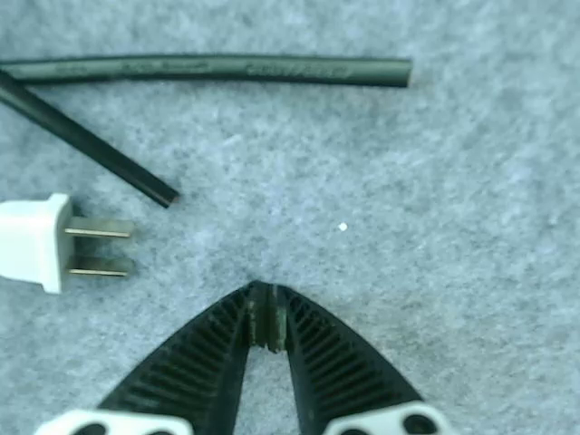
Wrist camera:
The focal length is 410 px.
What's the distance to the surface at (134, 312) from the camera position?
11.9 cm.

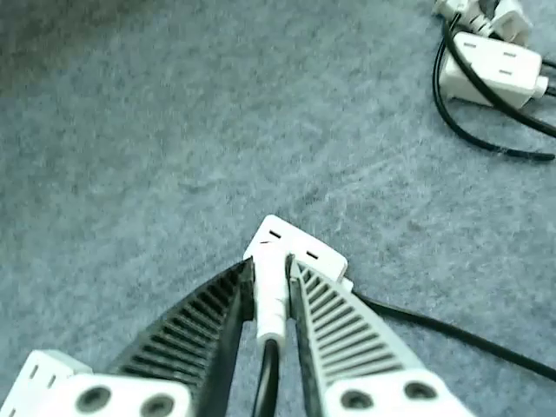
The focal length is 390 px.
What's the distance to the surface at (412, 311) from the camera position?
20.3 cm.

